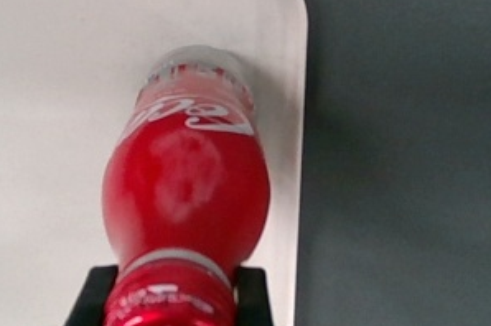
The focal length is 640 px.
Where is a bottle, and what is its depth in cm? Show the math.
Pixel: (185, 183)
Opposite edges: (108, 232), (260, 235)
Size in pixels = √((260 - 108)² + (235 - 232)²) = 152 px
Actual size ≈ 3.9 cm
Distance = focal length × actual size / size in pixels = 640 × 3.9 / 152 = 16.4 cm
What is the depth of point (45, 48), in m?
0.31
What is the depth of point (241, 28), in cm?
29.7
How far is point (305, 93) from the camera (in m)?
0.30
